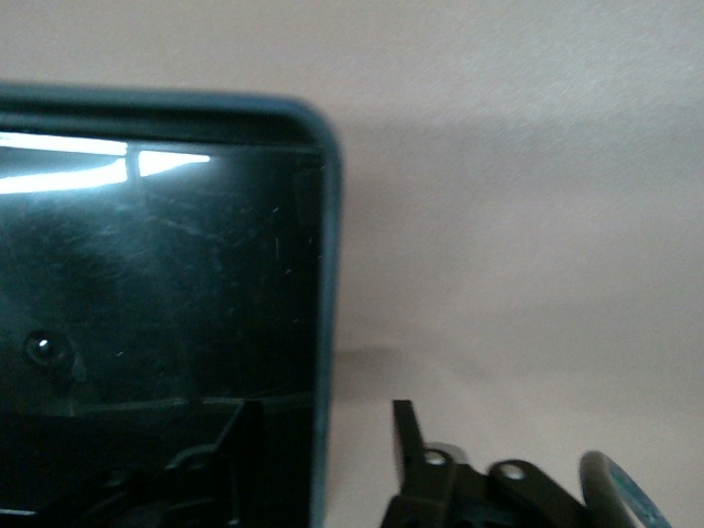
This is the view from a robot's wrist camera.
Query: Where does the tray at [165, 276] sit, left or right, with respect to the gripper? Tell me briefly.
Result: Left!
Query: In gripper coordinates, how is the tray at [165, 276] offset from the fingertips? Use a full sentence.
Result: It's 7.1 cm left, 5.2 cm up and 2.7 cm forward in the gripper's frame.
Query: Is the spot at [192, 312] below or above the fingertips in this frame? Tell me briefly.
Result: The spot at [192, 312] appears above the fingertips in the frame.
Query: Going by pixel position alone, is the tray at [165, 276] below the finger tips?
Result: No.
